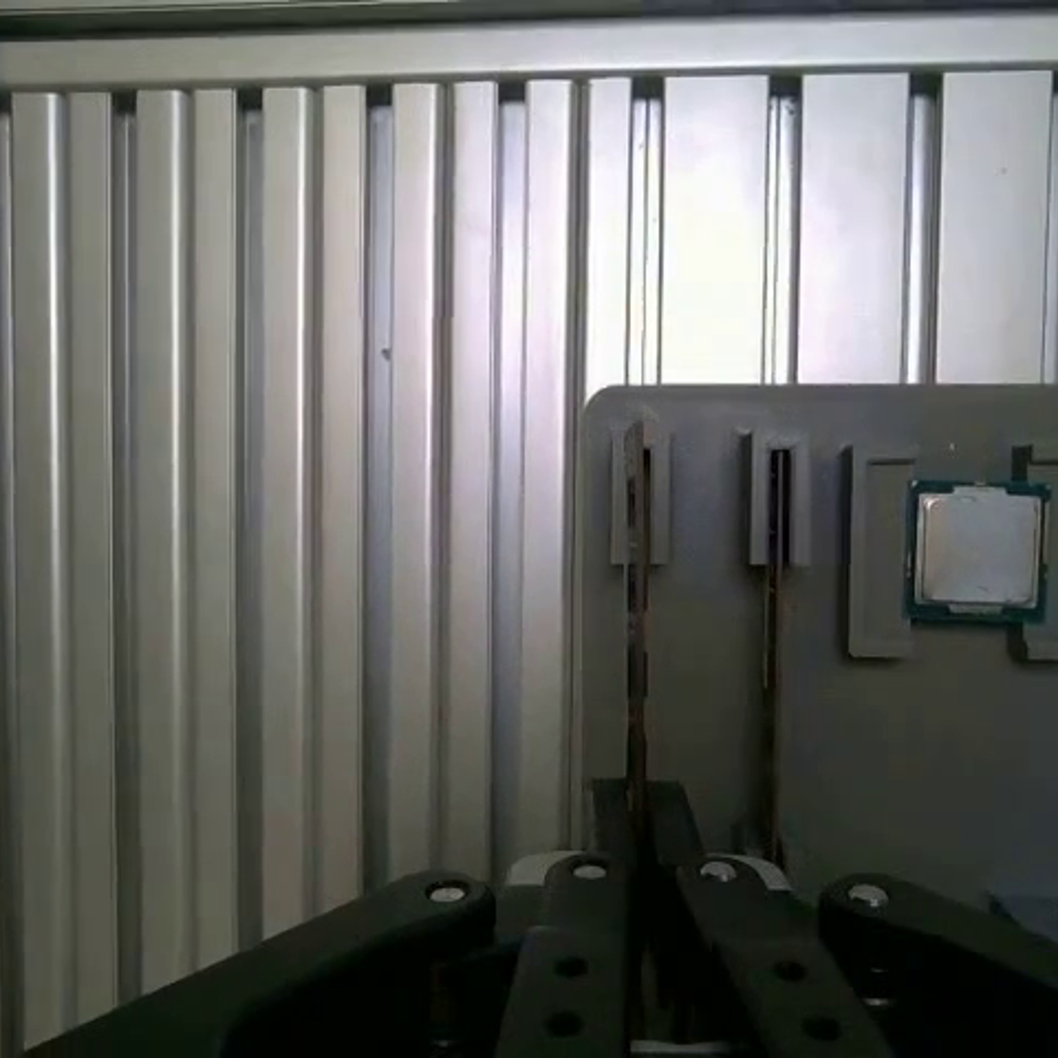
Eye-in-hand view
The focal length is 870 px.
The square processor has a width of 4 centimetres.
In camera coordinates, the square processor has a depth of 23 centimetres.
